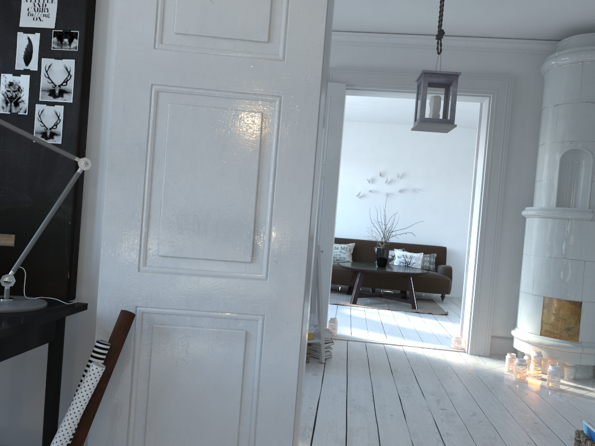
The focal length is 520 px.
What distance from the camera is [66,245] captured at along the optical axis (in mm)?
1794

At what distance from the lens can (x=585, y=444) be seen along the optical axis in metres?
2.18

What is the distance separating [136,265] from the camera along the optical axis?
1.67 metres

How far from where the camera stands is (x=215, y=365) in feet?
5.55

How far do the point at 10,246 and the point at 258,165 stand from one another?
933mm

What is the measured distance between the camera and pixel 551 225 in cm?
409

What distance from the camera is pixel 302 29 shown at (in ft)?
5.49

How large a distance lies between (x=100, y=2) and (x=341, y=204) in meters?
7.07

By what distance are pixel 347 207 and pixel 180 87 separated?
717 centimetres

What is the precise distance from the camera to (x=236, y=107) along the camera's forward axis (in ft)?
5.50

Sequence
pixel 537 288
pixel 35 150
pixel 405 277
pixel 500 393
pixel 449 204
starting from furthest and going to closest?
pixel 449 204 → pixel 405 277 → pixel 537 288 → pixel 500 393 → pixel 35 150

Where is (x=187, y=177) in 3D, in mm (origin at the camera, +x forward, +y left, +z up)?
(1666, 356, 178)

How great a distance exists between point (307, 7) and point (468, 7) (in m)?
2.79

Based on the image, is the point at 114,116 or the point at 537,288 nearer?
the point at 114,116

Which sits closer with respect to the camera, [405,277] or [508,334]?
[508,334]

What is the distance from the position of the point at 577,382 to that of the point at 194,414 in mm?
3425

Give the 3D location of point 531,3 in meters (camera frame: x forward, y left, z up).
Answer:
(3.80, -1.73, 1.69)

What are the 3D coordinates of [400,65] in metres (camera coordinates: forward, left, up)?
(4.70, -0.94, 1.52)

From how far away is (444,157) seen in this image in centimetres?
855

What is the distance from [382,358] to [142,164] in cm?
314

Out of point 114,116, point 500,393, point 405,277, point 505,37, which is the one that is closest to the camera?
point 114,116

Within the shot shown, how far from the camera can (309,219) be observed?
169cm

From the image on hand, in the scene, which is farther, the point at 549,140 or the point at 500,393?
the point at 549,140
